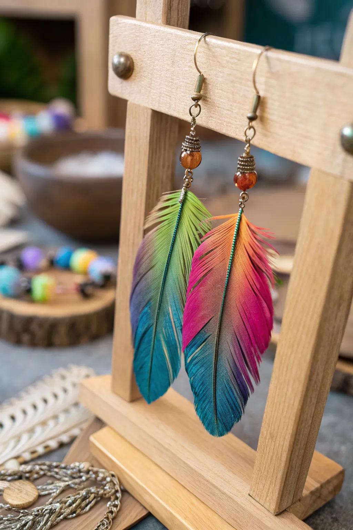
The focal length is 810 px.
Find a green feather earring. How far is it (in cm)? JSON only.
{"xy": [167, 271], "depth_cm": 24.2}
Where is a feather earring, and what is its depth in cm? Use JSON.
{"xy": [227, 307], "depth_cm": 22.7}
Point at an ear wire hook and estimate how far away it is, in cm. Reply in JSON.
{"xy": [255, 67], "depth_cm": 20.3}
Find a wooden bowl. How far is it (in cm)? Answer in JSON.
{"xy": [72, 191], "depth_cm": 39.3}
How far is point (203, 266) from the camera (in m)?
0.228
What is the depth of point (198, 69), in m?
0.216
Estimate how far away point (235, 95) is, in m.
0.211
